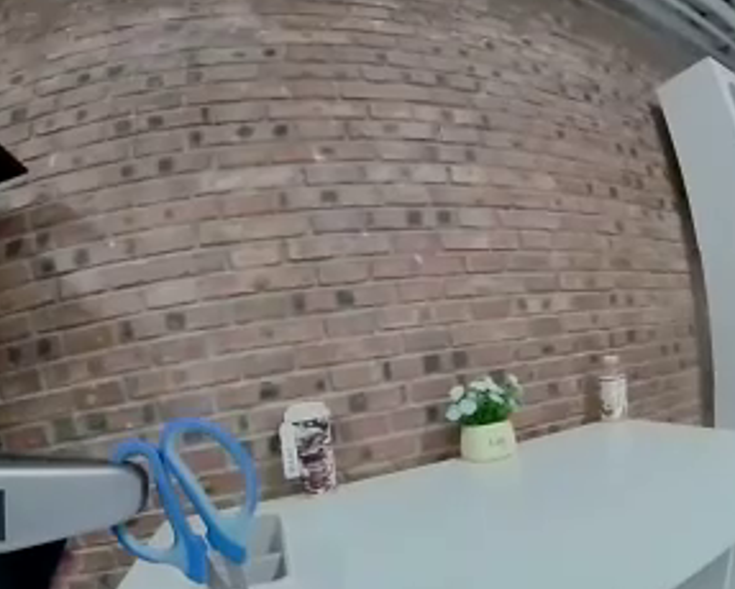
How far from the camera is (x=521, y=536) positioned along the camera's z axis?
1.333 ft

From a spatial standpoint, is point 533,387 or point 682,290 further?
point 682,290

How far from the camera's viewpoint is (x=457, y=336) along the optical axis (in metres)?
0.906

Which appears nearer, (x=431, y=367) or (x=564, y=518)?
(x=564, y=518)

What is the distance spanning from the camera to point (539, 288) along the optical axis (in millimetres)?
999

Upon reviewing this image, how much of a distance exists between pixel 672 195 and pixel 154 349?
170.1 centimetres

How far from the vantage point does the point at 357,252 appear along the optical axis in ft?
2.895

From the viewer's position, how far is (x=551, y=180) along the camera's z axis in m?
1.086

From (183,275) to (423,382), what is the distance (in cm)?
57.1

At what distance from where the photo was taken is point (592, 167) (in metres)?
1.150

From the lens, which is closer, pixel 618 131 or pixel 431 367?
pixel 431 367

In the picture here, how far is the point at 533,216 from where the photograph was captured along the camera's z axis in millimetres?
1039

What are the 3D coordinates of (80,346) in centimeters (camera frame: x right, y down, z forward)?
(-58.6, 7.4, 68.9)

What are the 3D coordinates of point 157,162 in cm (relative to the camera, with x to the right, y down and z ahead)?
(-44.8, -30.7, 81.2)

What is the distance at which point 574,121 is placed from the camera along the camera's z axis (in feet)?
3.833

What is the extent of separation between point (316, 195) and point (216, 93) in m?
0.347

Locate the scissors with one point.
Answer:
[190, 500]

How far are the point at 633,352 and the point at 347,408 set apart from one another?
91.3cm
